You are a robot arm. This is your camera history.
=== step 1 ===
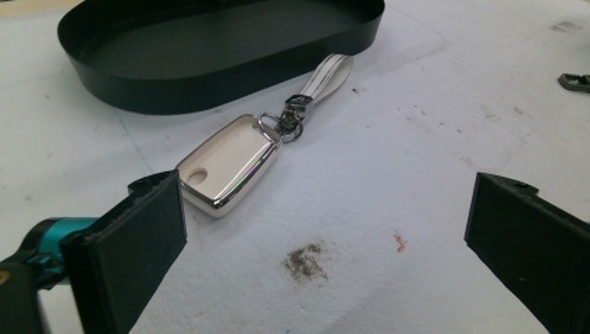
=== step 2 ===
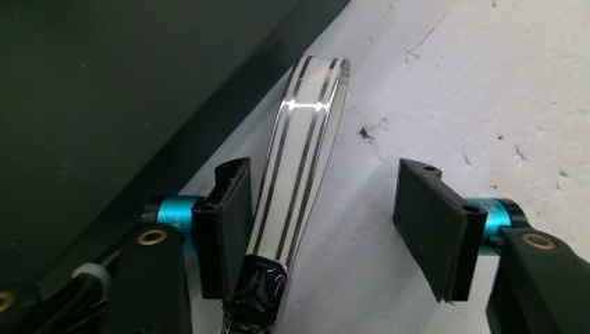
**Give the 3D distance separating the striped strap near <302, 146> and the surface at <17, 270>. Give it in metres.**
0.106 meters.

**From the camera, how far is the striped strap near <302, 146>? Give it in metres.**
0.095 meters.

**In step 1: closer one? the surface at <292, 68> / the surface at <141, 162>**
The surface at <141, 162>.

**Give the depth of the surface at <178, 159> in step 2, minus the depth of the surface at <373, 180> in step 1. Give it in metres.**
-0.103 meters.

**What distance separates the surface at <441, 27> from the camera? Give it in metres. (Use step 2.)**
0.129 meters.

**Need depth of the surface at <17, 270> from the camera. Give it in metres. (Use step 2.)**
0.103 meters.

